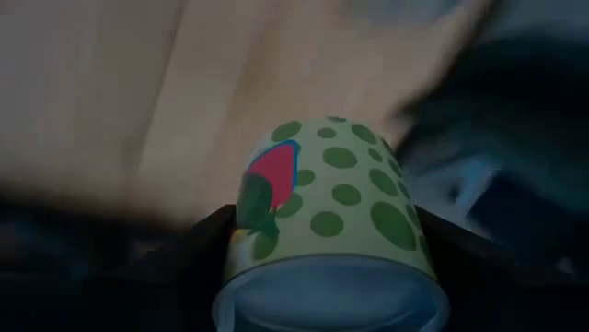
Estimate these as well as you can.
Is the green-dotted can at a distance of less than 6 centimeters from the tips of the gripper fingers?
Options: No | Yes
Yes
